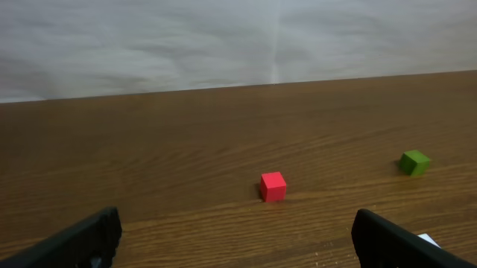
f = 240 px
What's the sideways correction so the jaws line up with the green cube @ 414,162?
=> 25 centimeters right
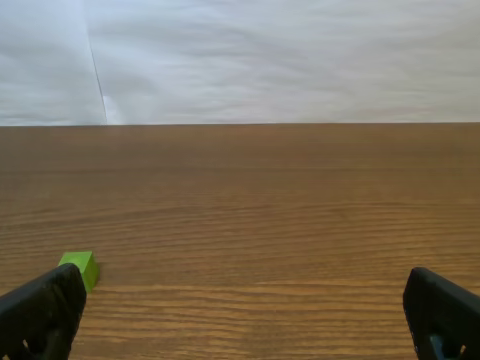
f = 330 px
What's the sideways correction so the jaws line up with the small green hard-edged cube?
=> 16 centimeters left
